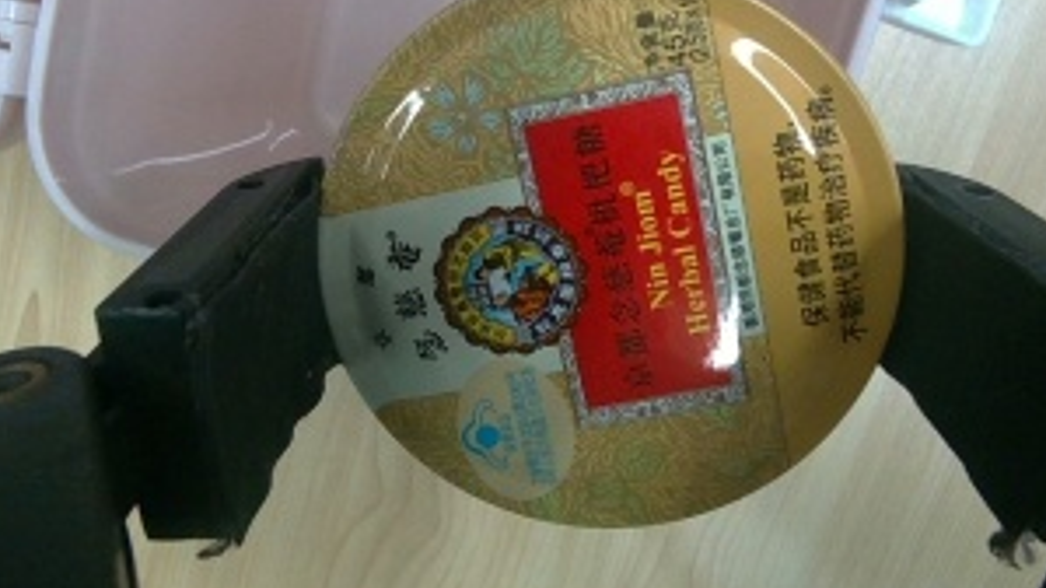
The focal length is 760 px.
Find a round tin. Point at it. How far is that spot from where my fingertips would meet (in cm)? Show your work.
Where the fingertips would meet: at (596, 236), depth: about 11.4 cm
Round tin: at (610, 229), depth: about 8.7 cm
Forward = object depth - fingertip depth = 8.7 - 11.4 = -2.7 cm
Right of the fingertips: about -0.1 cm
Down from the fingertips: about -0.3 cm
Distance = sqrt(forward^2 + right^2 + down^2) = sqrt((-2.7)^2 + (-0.1)^2 + (-0.3)^2) = 2.7 cm
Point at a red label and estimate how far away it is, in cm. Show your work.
Location: (610, 155)
Opposite edges: (601, 111), (664, 394)
Apparent span = sqrt((664 - 601)^2 + (394 - 111)^2) = 290 px
Physical span: about 3.5 cm
Distance = focal length * physical span / apparent span = 760 * 3.5 / 290 = 9.2 cm
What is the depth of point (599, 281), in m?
0.09
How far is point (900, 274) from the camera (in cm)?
9.0
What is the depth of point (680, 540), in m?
0.29
